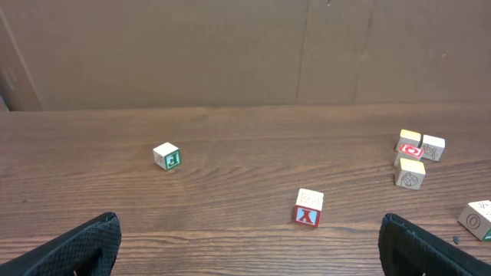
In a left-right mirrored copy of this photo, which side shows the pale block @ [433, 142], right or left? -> left
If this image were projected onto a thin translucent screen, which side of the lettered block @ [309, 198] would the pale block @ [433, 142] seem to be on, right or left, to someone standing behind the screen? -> left
